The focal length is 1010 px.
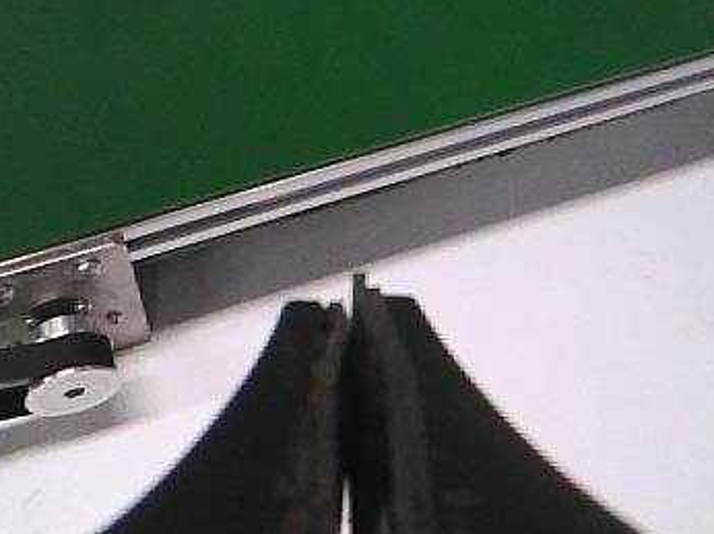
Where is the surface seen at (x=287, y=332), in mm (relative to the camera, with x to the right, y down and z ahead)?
(-8, 7, 115)

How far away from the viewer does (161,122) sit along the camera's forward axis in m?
0.306

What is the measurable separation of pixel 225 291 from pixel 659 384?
0.150m

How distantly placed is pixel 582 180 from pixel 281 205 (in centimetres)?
13.1

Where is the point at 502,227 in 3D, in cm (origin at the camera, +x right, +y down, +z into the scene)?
(5.3, -1.4, 37.2)

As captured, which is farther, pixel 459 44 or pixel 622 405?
pixel 622 405

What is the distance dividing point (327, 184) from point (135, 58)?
2.94 inches

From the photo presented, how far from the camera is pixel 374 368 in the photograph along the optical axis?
11.3 cm

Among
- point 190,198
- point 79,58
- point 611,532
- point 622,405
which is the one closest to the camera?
point 611,532

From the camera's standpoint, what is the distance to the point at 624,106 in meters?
0.328

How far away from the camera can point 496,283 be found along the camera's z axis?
1.186 feet

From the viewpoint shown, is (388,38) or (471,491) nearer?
(471,491)

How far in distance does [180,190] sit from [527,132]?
111 millimetres

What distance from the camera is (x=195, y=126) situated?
12.01 inches

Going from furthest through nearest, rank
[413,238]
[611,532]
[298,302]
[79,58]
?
[413,238]
[79,58]
[298,302]
[611,532]

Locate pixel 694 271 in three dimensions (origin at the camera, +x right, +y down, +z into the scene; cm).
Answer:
(12.0, 0.1, 36.6)

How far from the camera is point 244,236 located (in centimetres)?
36.9

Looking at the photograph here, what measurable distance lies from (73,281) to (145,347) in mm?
56

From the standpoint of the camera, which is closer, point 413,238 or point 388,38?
point 388,38

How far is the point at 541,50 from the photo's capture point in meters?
0.321

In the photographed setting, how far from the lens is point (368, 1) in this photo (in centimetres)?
33.0

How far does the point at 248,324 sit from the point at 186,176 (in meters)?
0.075

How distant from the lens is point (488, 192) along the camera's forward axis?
1.241ft
